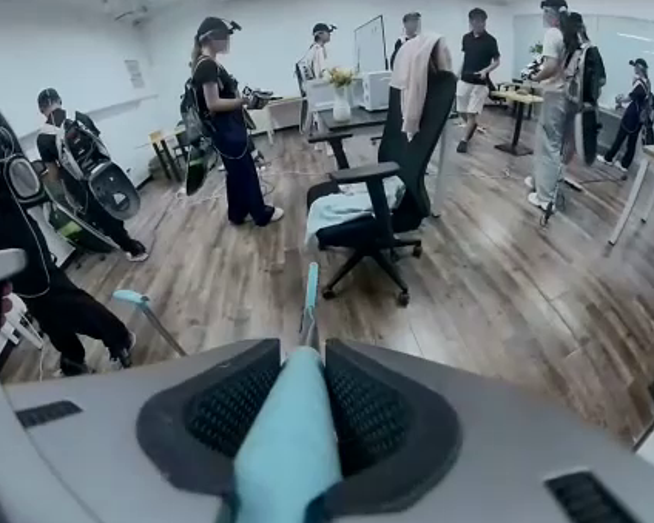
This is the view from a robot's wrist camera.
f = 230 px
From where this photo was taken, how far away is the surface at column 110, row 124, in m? about 2.37 m
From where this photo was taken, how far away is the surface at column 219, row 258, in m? about 1.65 m
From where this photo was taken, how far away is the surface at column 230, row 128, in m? about 1.29 m
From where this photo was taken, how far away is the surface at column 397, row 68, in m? about 0.80 m
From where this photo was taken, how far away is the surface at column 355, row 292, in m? about 1.31 m
